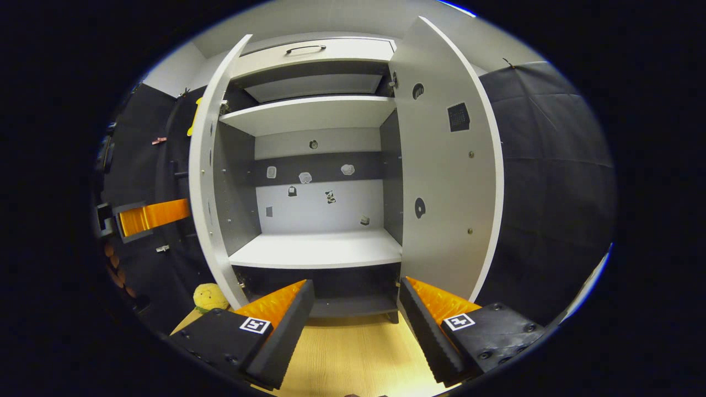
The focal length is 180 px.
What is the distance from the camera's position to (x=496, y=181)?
5.67 inches

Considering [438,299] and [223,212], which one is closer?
[438,299]

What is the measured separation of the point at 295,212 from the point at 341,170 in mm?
272

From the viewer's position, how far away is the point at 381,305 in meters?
0.482

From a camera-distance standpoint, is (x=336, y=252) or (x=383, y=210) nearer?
(x=336, y=252)

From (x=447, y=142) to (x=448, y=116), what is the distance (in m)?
0.048

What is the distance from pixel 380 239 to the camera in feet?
1.954

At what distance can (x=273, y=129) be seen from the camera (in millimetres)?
581

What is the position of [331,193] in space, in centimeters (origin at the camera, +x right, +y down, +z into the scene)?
(-9.1, -4.4, 69.7)

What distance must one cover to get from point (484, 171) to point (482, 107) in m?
0.088

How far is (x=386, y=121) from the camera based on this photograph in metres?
0.562

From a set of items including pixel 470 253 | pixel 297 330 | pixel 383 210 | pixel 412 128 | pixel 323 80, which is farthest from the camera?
pixel 383 210

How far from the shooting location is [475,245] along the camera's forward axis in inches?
7.20

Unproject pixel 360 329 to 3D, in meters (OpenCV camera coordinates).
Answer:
(0.024, 0.509, 0.473)

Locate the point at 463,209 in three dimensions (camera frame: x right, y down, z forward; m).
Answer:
(0.150, 0.010, 0.209)

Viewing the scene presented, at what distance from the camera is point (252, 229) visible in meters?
0.604

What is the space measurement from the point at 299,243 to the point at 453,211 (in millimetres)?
509

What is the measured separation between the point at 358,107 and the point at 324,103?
0.108 metres

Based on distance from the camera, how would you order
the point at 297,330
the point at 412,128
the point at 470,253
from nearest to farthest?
the point at 297,330 → the point at 470,253 → the point at 412,128

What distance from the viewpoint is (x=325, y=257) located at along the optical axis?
0.480m

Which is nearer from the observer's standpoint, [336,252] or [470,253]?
[470,253]

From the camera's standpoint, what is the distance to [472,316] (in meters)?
0.061

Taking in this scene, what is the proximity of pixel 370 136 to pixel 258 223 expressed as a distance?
619mm
